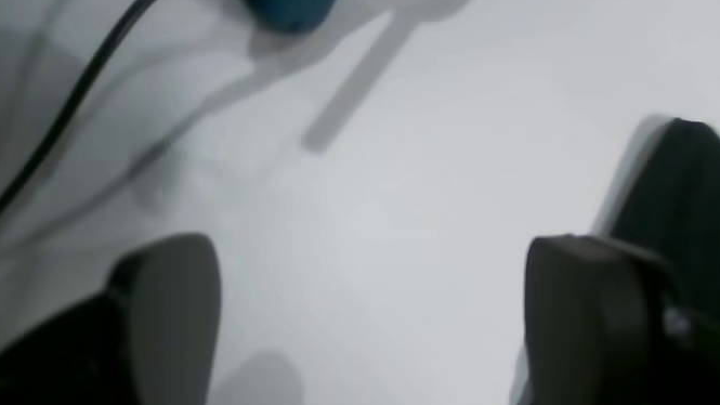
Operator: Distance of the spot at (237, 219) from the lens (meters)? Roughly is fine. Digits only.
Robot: 0.26
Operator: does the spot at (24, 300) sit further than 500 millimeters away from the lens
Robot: No
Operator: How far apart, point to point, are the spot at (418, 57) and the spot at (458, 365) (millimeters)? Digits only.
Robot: 146
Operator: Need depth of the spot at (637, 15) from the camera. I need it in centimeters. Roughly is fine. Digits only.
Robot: 30
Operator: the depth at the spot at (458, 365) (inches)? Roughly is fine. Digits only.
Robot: 9
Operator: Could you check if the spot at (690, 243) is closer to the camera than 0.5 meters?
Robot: Yes
